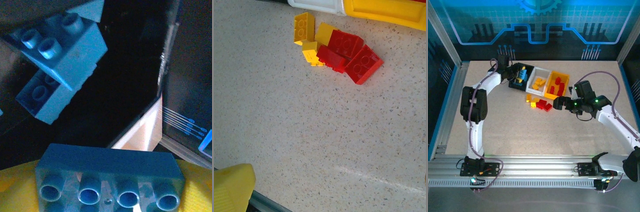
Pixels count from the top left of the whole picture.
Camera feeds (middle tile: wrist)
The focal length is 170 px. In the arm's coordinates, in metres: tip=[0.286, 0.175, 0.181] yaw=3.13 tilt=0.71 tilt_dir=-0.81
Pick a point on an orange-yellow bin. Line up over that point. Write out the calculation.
Orange-yellow bin: pixel (393, 10)
Going straight down, the gripper lands at: (403, 135)
Gap right in the picture ≈ 0.001 m
Gap up in the picture ≈ 0.153 m
Picture right, in the arm's axes = (cos(yaw), sin(yaw)) = (cos(3.13), sin(3.13)) = (-1.000, 0.012)
Picture up, in the arm's axes = (-sin(yaw), cos(yaw)) = (-0.012, -1.000)
Move = gap right · picture right + gap up · picture up = 0.001 · (-1.000, 0.012) + 0.153 · (-0.012, -1.000) = (-0.003, -0.153) m
Goal = tip + move = (0.286, 0.175) + (-0.003, -0.153) = (0.283, 0.022) m
Distance to move = √((-0.003)² + (-0.153)²) = 0.153 m
Lined up to begin with (within 0.02 m)? 0.153 ≥ 0.02, so no
